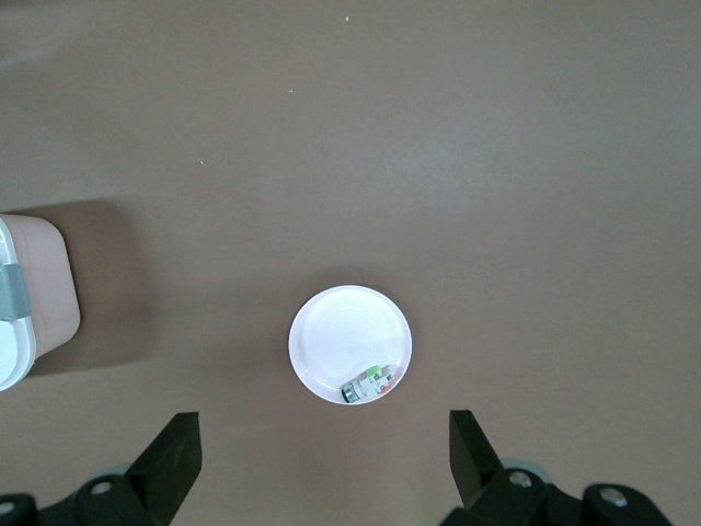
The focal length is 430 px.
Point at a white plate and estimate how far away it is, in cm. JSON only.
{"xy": [348, 329], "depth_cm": 64.6}
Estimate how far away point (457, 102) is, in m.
0.608
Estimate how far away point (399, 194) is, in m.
0.625
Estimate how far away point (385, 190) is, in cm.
62.5
